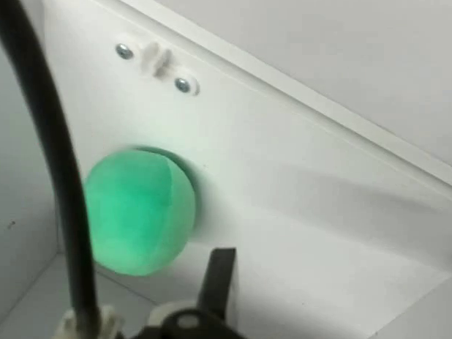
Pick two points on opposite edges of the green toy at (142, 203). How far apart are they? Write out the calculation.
True size ≈ 6.6 cm
Endpoints: (135, 149), (151, 273)
Apparent size = √((151 - 135)² + (273 - 149)²) = 125 px
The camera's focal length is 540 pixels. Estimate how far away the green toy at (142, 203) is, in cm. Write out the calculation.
Distance = focal length × true size / apparent size = 540 × 6.6 / 125 = 28.5 cm
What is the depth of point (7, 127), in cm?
27.5
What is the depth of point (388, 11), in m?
0.28
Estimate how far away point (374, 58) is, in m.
0.26
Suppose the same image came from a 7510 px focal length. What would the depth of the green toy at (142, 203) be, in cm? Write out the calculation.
Distance = focal length × true size / apparent size = 7510 × 6.6 / 125 = 396.5 cm
